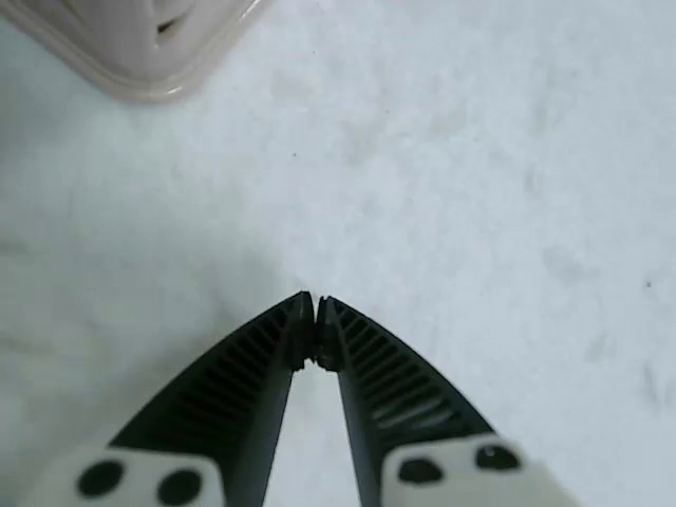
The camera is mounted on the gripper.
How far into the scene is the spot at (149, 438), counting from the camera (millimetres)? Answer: 85 mm
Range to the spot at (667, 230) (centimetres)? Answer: 24.2 cm
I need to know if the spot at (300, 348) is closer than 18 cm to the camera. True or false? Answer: true
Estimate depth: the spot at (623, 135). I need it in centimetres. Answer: 23.2 cm
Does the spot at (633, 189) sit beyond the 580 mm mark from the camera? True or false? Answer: false
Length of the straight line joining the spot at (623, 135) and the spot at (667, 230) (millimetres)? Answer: 54 mm
